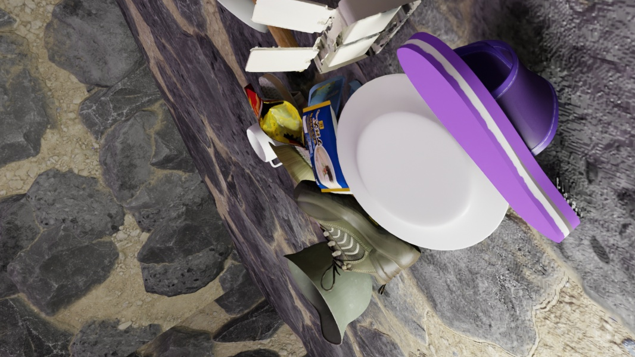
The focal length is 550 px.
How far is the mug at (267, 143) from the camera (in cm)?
128.5
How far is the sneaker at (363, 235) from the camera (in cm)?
92.9
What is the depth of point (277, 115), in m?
0.956
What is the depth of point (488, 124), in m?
0.476
